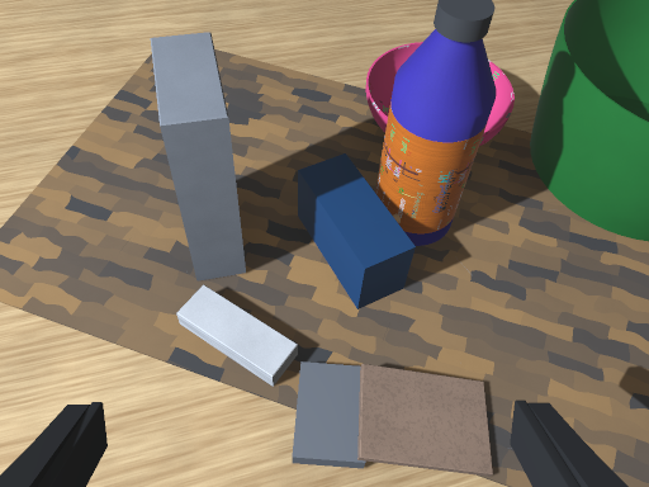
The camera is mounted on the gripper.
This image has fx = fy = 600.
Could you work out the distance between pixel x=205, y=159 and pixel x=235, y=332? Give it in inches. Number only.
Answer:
5
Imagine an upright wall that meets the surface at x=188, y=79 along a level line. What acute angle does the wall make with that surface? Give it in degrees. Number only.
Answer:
90
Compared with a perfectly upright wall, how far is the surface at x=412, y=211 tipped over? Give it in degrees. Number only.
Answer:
0
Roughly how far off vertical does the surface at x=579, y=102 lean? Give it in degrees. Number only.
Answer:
4
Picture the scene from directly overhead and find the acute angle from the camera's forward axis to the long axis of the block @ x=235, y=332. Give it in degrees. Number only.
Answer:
60
